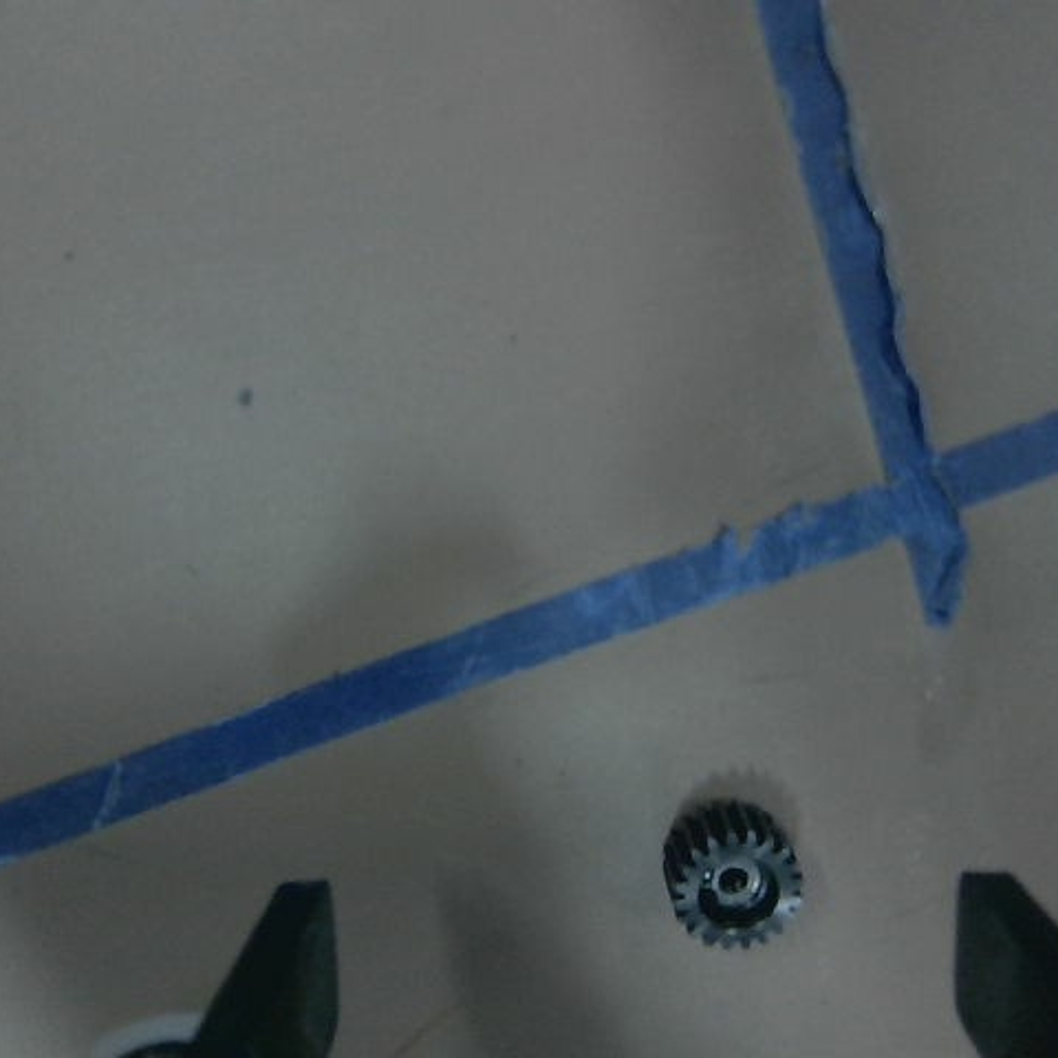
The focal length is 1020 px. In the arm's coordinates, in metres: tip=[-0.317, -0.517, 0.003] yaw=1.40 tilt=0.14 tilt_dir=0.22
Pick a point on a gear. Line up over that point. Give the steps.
Gear: at (726, 860)
Going straight down, the gripper lands at: (627, 849)
Offset right in the picture: about 0.016 m
Offset up in the picture: about 0.001 m
Picture right, in the arm's axes = (cos(yaw), sin(yaw)) = (cos(1.40), sin(1.40)) = (0.170, 0.985)
Picture up, in the arm's axes = (-sin(yaw), cos(yaw)) = (-0.985, 0.170)
Move = offset right * picture right + offset up * picture up = 0.016 * (0.170, 0.985) + 0.001 * (-0.985, 0.170) = (0.002, 0.016) m
New position = tip + move = (-0.317, -0.517) + (0.002, 0.016) = (-0.315, -0.501) m
Length of the move = sqrt(0.002^2 + 0.016^2) = 0.016 m
Lined up before moving (within 0.02 m)? 0.016 < 0.02, so yes
